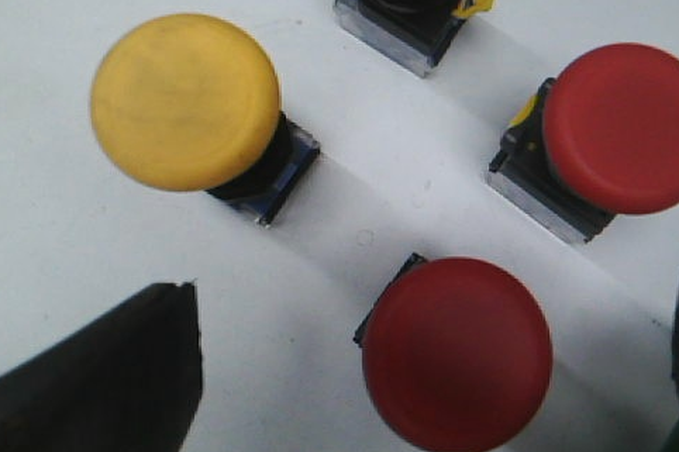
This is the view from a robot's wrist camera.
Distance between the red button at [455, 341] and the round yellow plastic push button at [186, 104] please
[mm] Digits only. 73
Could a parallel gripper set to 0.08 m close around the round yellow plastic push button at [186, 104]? Yes
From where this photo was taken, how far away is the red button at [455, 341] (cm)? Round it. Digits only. 14
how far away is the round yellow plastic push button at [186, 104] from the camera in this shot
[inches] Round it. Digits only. 6
